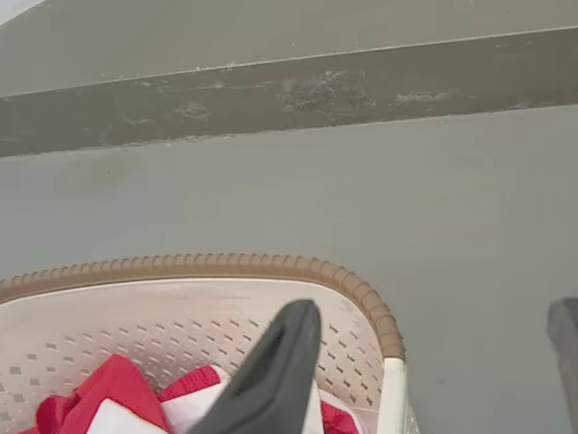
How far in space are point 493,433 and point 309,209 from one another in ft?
0.811

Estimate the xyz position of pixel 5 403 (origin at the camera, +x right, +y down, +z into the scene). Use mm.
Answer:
(-169, 113, 386)

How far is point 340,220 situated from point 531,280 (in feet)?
0.546

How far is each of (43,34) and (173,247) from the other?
1.119 ft

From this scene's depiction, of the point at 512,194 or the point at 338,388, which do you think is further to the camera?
the point at 512,194

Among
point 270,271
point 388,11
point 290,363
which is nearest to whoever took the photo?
point 290,363

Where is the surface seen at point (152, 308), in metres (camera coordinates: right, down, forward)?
(-0.077, 0.053, 0.360)

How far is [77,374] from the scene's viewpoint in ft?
1.316

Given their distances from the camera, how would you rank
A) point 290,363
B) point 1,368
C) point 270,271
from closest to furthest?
point 290,363 → point 270,271 → point 1,368

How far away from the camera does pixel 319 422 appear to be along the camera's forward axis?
1.111 ft

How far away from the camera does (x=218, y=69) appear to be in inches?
21.93

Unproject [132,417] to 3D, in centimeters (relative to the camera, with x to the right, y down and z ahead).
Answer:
(-8.6, 11.3, 34.8)

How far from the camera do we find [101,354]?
39.1 centimetres

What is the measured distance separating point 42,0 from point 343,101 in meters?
0.455

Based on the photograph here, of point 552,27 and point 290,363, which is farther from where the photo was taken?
point 552,27

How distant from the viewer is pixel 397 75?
0.500 meters

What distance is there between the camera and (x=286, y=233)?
19.79 inches

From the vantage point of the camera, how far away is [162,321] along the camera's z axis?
14.37 inches

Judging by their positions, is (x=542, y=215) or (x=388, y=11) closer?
(x=542, y=215)

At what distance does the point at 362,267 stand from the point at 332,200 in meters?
0.079

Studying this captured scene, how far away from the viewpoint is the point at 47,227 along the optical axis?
0.634 metres

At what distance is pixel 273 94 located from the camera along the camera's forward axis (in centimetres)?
55.7

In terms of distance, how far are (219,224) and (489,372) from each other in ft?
0.912
